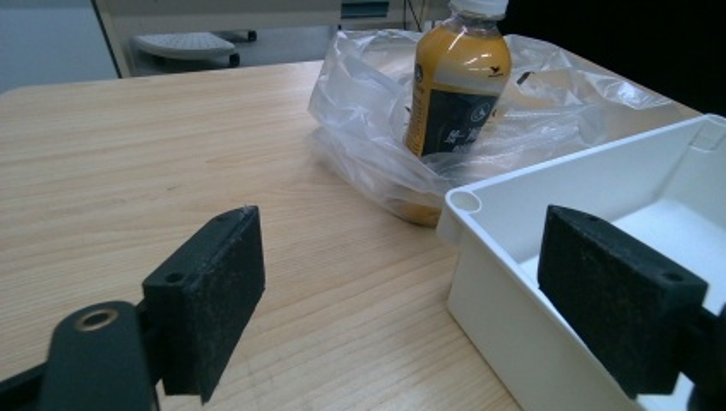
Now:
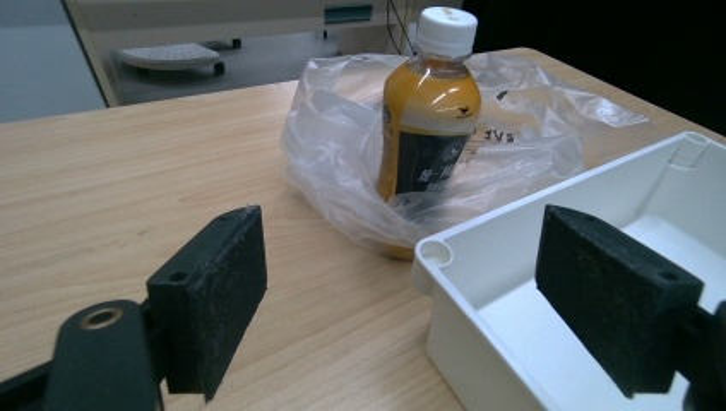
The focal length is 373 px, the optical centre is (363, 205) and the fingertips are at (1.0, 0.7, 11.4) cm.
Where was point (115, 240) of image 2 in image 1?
[145, 194]
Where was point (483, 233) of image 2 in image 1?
[511, 190]
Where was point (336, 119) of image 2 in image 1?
[366, 82]
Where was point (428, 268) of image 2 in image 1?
[458, 213]
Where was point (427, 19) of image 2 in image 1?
out of view
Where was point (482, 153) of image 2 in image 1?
[508, 117]
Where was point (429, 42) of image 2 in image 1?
[464, 0]
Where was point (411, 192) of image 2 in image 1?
[438, 153]
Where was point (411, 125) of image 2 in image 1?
[443, 83]
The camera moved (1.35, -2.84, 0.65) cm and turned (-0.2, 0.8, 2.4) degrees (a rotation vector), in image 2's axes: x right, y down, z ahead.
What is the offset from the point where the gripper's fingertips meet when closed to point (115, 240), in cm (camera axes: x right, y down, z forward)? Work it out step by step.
Same point in image 1: (145, 194)
Lens distortion: small
Without the rotation = (145, 194) rotated by (0.2, -0.8, -2.4) degrees = (138, 202)
Disparity in y = 202 − 240 = -38 px
Pixels from centre = 202 − 205 = -3 px
Depth = (focal length × move down − pixels from centre × move ahead) / disparity = (373 × (-2.84) − (-3) × 0.65) / (-38) = (-1059.32 − (-1.95)) / (-38) = -1057.37 / (-38) = 27.8 cm
Right of the camera ≈ -18.6 cm
Down from the camera ≈ 2.6 cm
Offset = (right, down, depth) − fingertips = (-18.6, 2.6, 27.8) − (1.0, 0.7, 11.4) = (-19.6, 1.9, 16.4) cm
Would the fingertips close on that exact spot? no
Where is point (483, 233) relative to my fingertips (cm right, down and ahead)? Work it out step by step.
Same point in image 1: (511, 190)
Lens distortion: small
Without the rotation = (511, 190) rotated by (0.2, -0.8, -2.4) degrees = (504, 183)
Disparity in y = 183 − 233 = -50 px
Pixels from centre = 183 − 205 = -22 px
Depth = (focal length × move down − pixels from centre × move ahead) / disparity = (373 × (-2.84) − (-22) × 0.65) / (-50) = (-1059.32 − (-14.3)) / (-50) = -1045.02 / (-50) = 20.9 cm
Right of the camera = (x − centre x) × depth / focal length = (483 − 363) × 20.9 / 373 = 6.7 cm
Down from the camera = (y − centre y) × depth / focal length = (233 − 205) × 20.9 / 373 = 1.6 cm
Offset = (right, down, depth) − fingertips = (6.7, 1.6, 20.9) − (1.0, 0.7, 11.4) = (5.7, 0.9, 9.5) cm
Would the fingertips close on that exact spot? no
